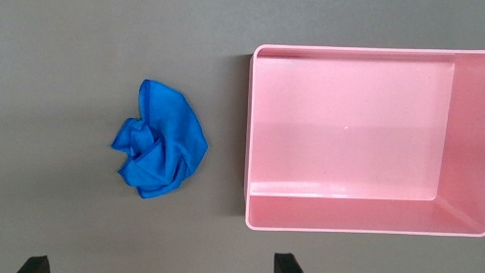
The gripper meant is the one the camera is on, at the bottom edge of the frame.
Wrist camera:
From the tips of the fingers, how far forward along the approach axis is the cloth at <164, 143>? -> 0.397m
